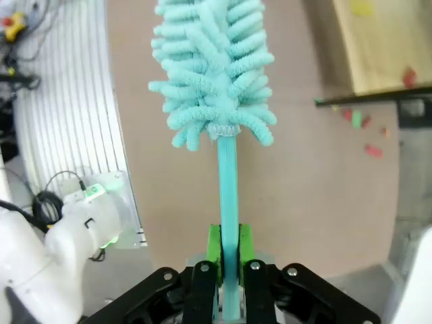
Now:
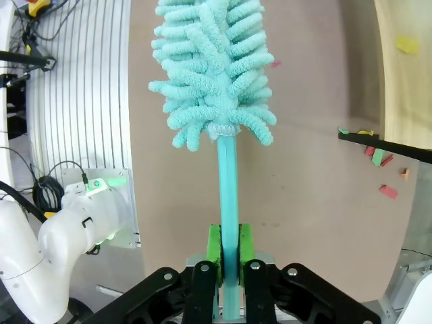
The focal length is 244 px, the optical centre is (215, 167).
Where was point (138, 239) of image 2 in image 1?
[141, 238]
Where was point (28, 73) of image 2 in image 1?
[14, 93]
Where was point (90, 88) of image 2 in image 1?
[77, 99]
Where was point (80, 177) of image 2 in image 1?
[78, 185]
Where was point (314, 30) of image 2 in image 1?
[278, 13]
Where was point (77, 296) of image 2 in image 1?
[89, 314]
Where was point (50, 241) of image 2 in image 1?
[56, 246]
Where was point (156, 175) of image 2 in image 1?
[151, 168]
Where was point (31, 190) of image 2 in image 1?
[30, 208]
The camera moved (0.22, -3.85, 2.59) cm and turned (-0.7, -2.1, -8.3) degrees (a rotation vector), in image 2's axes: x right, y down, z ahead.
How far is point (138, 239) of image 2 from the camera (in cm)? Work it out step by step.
Match in image 1: (141, 238)
Lens distortion: too large to triangulate
Depth ≈ 65.9 cm
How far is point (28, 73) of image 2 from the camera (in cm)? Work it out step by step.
Match in image 1: (14, 93)
Lens distortion: too large to triangulate
Depth ≈ 51.7 cm
